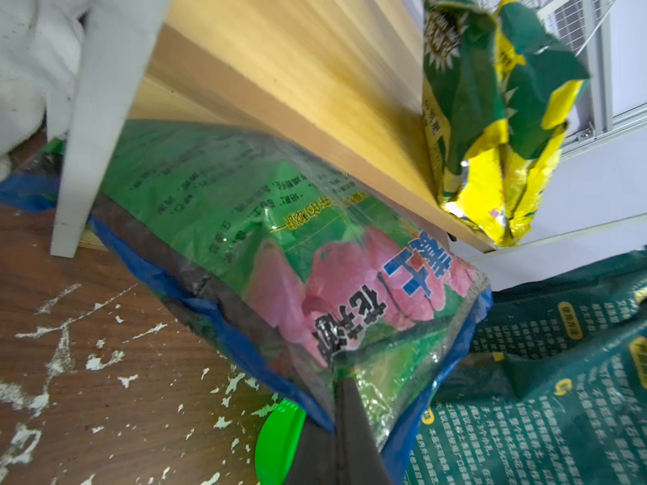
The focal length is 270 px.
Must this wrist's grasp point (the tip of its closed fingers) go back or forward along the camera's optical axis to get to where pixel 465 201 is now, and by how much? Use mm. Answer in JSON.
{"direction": "forward", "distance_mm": 70}

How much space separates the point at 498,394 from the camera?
0.618 feet

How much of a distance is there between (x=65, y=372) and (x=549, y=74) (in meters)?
0.336

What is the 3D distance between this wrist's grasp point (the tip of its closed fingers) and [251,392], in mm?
202

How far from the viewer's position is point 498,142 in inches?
4.80

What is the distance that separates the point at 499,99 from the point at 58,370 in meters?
0.290

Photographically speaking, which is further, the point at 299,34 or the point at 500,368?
the point at 500,368

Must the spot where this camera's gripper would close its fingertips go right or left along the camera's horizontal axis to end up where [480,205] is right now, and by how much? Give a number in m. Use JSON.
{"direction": "right", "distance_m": 0.099}

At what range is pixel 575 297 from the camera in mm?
223

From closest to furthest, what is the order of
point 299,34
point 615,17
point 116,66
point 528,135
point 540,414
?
point 116,66
point 299,34
point 528,135
point 540,414
point 615,17

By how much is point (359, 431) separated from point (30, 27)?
1.072ft

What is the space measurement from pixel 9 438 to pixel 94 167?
17.0cm

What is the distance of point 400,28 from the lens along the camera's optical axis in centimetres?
21.3

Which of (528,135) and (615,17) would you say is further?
(615,17)

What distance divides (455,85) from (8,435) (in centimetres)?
30.4

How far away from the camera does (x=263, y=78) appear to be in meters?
0.083

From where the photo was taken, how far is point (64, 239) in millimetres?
164

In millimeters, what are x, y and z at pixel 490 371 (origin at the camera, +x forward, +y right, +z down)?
(202, 125, 90)

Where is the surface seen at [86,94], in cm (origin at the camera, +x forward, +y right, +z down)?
(7.5, -6.5, -3.8)

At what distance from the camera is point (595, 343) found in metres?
0.164

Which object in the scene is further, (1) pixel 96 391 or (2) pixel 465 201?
(1) pixel 96 391

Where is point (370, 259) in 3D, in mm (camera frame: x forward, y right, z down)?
(106, 18, 6)

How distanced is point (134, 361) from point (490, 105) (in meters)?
0.272

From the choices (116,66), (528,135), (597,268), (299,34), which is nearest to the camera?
(116,66)

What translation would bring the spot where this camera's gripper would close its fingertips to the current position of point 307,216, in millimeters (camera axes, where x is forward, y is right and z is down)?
(11, -8, -59)

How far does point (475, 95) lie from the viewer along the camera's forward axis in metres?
0.124

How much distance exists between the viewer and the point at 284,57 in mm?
93
